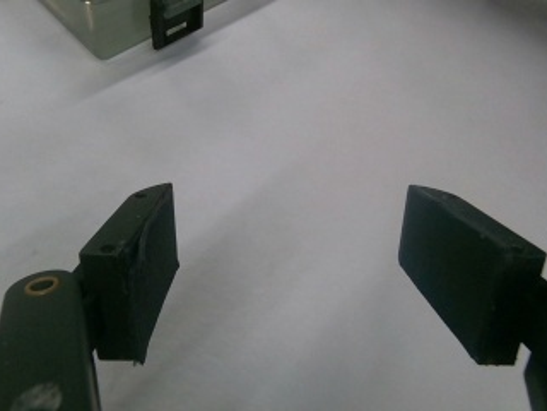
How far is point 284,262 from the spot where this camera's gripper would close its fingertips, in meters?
0.036

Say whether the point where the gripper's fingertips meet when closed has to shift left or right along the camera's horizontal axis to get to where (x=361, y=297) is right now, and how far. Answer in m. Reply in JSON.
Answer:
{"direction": "right", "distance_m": 0.031}

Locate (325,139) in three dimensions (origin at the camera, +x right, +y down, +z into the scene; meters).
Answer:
(0.024, -0.031, 0.177)

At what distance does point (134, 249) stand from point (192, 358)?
0.067 metres

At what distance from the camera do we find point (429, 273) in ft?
0.303

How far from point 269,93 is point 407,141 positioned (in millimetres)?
74

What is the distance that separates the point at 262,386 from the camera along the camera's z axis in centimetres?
12.5

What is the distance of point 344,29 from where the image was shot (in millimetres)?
215

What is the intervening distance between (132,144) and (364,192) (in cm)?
10.3

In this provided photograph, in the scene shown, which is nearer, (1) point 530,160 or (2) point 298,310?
(2) point 298,310

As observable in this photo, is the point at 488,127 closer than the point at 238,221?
No

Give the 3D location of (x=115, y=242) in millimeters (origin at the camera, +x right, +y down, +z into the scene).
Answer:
(-31, 7, 70)

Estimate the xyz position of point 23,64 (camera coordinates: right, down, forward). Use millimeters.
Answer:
(-107, -60, 150)

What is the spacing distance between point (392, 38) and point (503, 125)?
8.0 cm

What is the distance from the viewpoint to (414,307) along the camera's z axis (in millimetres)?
153

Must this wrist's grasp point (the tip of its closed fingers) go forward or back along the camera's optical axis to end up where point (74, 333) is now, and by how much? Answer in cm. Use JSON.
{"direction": "back", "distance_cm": 5.9}

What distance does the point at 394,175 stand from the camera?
0.587ft

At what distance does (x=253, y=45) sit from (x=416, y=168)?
103 mm

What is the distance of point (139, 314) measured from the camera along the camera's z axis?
0.072 metres

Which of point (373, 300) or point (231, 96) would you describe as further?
point (231, 96)

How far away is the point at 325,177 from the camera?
168mm

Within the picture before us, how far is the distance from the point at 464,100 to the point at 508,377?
0.144 meters

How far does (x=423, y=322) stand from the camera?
151 mm

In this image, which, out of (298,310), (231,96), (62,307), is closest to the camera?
(62,307)

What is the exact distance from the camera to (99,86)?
155 mm

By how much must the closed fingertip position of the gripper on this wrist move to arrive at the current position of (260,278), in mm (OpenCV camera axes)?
(-8, 21, 27)

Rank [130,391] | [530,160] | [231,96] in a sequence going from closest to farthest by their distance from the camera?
[130,391], [231,96], [530,160]
